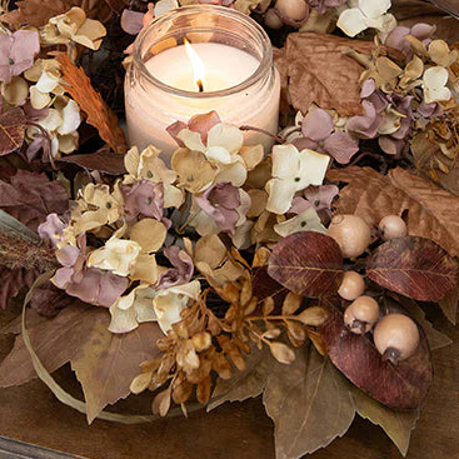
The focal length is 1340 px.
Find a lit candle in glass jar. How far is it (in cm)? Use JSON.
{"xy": [201, 75], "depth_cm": 90.7}
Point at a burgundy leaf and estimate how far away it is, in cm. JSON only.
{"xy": [378, 369], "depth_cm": 81.0}
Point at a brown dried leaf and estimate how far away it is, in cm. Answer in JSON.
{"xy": [422, 211], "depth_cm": 86.3}
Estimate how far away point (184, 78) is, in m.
0.92
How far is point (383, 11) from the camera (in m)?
0.94
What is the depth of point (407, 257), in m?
0.83
